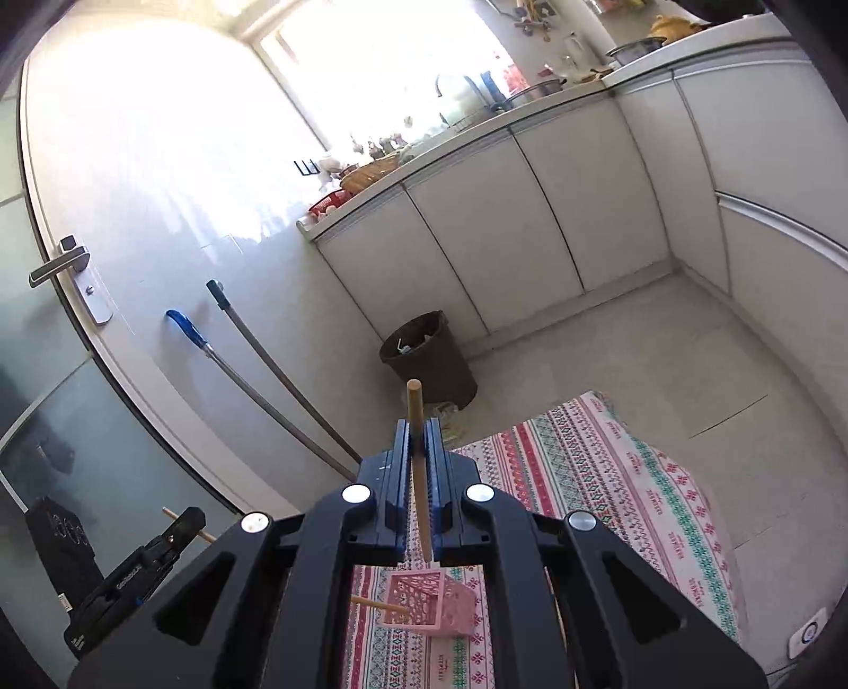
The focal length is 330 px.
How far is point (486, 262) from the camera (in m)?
1.088
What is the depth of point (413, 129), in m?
1.350
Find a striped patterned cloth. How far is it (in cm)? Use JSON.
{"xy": [570, 458], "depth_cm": 43.6}
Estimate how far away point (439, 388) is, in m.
1.065
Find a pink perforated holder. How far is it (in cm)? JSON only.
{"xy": [440, 603], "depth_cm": 26.5}
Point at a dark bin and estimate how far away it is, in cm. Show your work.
Pixel: (437, 362)
Edges: (402, 379), (460, 353)
Size in pixels = sqrt((460 - 402)^2 + (379 - 353)^2) = 64 px
True size: about 21.1 cm
Distance from the camera = focal length * true size / size in pixels = 330 * 21.1 / 64 = 108.8 cm
